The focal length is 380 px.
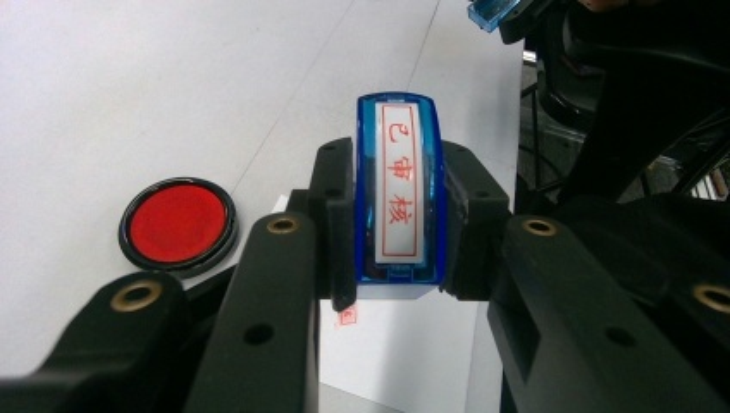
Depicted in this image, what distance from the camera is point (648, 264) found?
0.254m

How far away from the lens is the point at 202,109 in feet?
0.994

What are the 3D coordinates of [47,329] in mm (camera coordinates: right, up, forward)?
(-172, -67, 201)

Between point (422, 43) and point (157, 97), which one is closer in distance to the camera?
point (157, 97)

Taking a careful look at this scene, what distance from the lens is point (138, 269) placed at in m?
0.226

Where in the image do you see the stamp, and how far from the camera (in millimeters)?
(400, 188), 96 millimeters

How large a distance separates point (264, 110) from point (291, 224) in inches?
10.02

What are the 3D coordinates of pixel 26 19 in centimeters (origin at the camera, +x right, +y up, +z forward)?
(-30.8, 17.0, 33.9)

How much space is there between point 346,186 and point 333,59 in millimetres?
302

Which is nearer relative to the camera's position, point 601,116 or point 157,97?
point 157,97

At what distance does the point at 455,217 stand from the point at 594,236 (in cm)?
24.3

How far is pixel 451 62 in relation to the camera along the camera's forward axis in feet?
1.237

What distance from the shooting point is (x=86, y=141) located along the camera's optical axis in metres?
0.272

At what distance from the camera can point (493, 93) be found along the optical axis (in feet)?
1.172

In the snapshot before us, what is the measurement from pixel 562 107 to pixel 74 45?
75.5 cm

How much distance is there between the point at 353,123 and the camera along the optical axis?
314 mm

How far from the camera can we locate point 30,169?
10.02 inches

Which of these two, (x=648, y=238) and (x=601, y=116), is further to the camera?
(x=601, y=116)
